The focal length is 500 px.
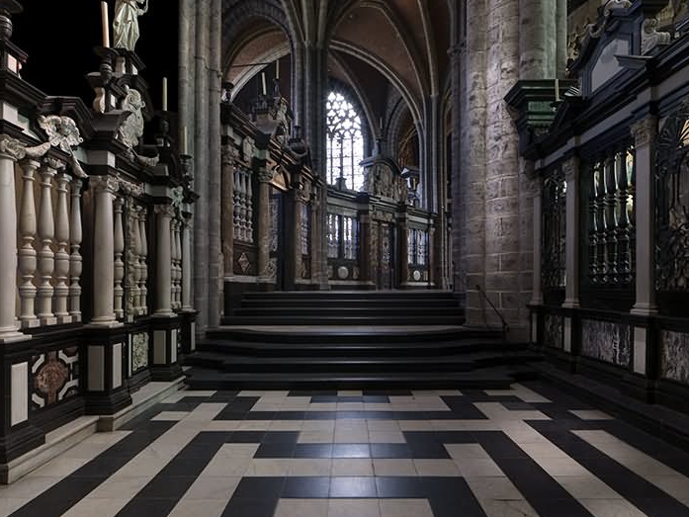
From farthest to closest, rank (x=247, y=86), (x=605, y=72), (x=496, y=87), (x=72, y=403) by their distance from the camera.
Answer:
(x=247, y=86)
(x=496, y=87)
(x=605, y=72)
(x=72, y=403)

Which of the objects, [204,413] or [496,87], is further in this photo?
[496,87]

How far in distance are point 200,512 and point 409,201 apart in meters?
19.3

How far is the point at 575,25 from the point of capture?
10.8 metres

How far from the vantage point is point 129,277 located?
17.0 ft

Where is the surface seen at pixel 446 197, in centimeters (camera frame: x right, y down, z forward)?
(445, -269, 2200)

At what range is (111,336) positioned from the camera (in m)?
4.39

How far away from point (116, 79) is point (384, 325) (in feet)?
18.6

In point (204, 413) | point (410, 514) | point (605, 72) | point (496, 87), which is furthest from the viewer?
point (496, 87)

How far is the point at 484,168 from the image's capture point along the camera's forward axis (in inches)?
326

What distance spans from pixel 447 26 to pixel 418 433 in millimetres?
20464

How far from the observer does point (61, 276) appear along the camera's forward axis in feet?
13.1

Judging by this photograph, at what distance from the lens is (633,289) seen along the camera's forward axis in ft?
16.8

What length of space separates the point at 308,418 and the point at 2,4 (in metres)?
3.95

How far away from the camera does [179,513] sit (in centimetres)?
277

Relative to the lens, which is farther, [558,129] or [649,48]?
[558,129]

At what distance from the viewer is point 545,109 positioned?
7.36m

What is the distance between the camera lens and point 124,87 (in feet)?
17.0

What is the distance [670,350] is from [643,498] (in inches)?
74.9

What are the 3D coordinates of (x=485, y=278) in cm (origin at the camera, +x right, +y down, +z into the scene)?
(229, 32, 816)

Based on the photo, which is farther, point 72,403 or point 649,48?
point 649,48

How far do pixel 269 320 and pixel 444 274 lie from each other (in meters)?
13.2

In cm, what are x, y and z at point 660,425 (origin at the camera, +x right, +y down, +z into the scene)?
(252, 133, 403)
